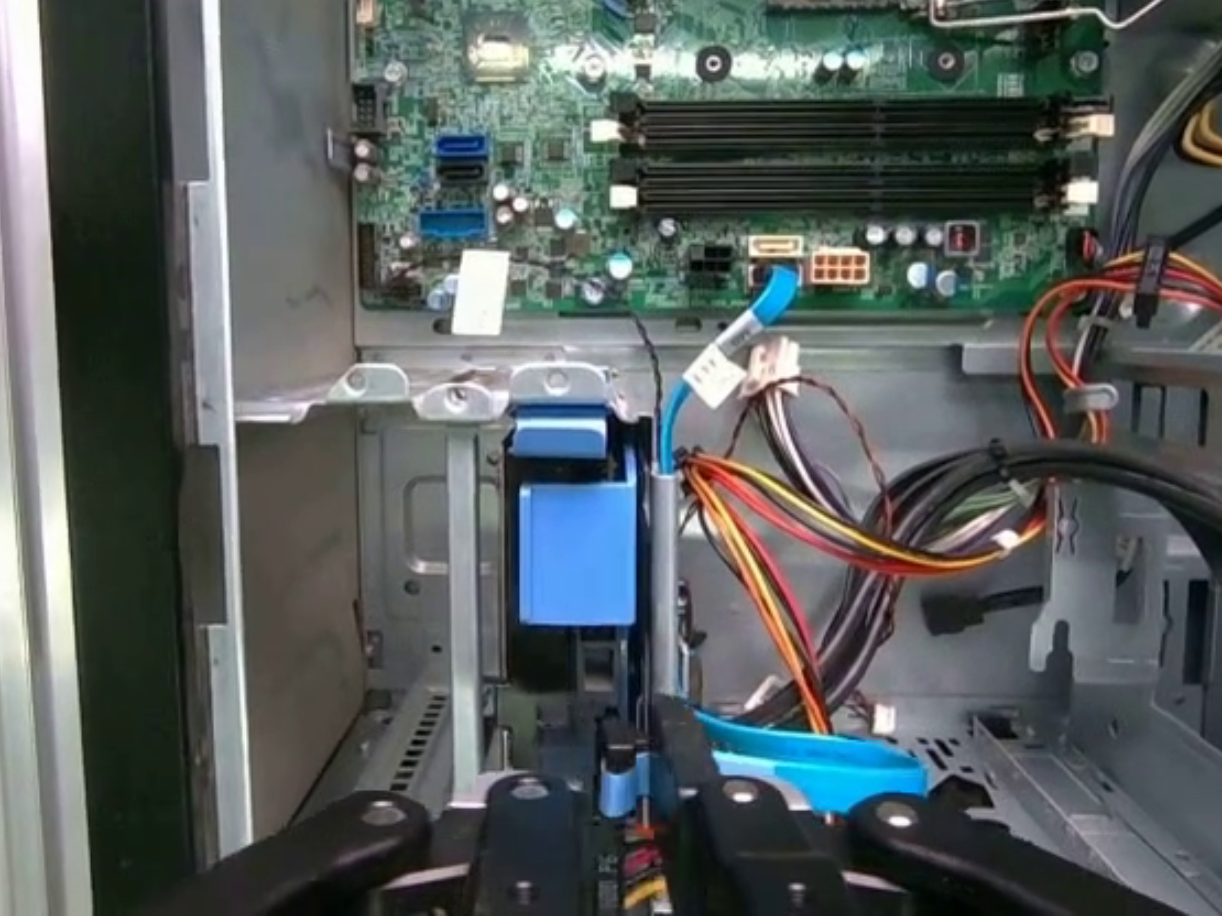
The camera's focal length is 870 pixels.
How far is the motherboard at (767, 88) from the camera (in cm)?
28.1
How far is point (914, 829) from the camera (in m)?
0.100
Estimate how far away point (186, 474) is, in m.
0.148
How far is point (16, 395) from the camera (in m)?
0.325
